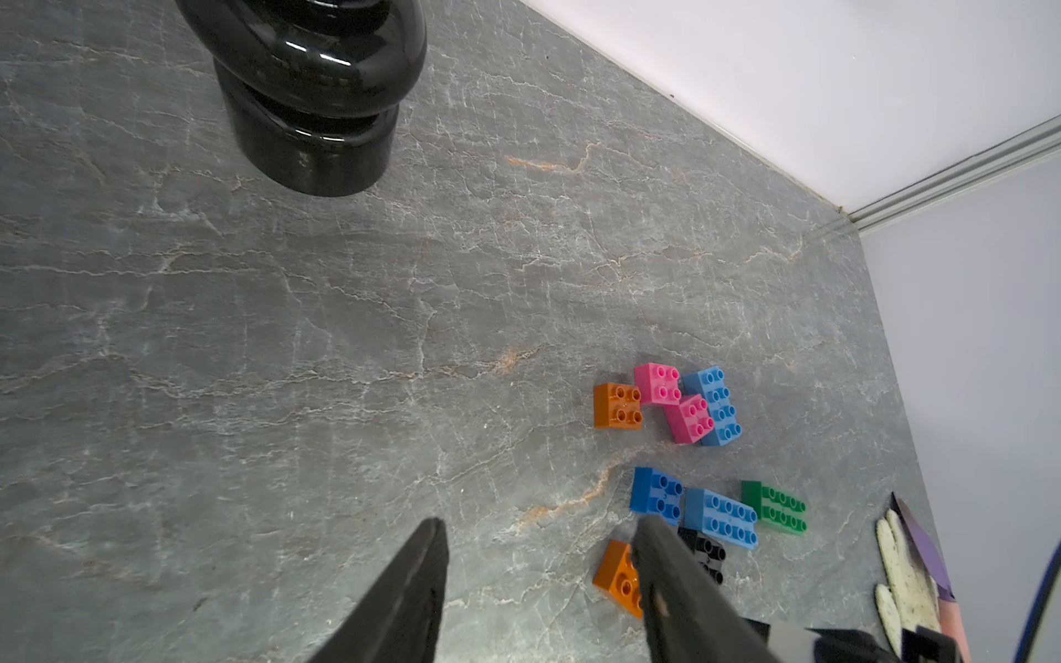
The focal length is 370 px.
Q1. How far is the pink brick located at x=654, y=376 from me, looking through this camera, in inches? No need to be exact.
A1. The camera is 12 inches from the pink brick located at x=654, y=376.

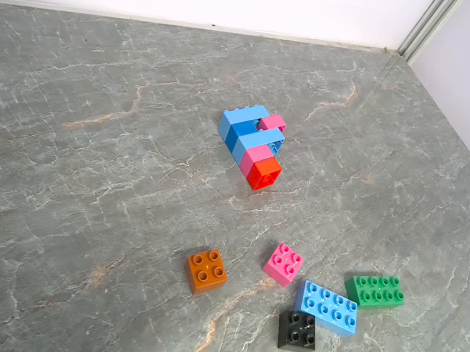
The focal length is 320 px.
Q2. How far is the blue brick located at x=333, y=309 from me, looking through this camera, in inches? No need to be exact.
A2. The camera is 13 inches from the blue brick located at x=333, y=309.

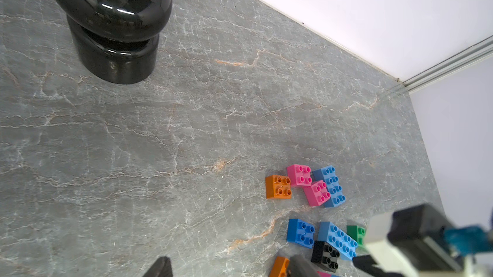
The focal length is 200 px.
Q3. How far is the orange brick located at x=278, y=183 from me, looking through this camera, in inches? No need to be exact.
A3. The camera is 12 inches from the orange brick located at x=278, y=183.

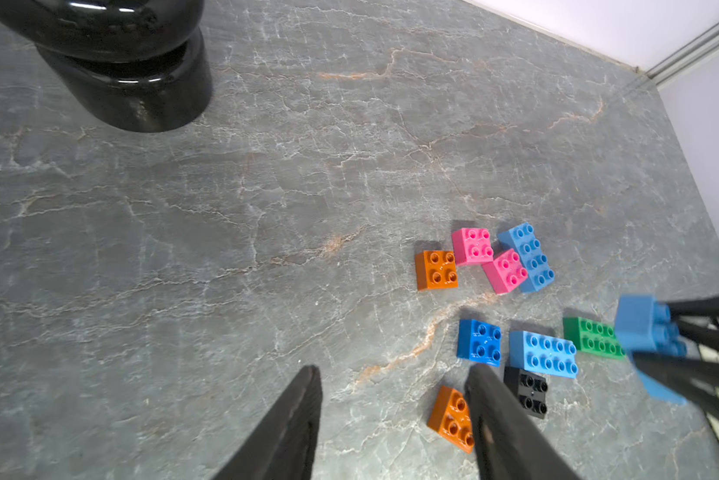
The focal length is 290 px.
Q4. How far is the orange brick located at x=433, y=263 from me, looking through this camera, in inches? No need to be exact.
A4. The camera is 10 inches from the orange brick located at x=433, y=263.

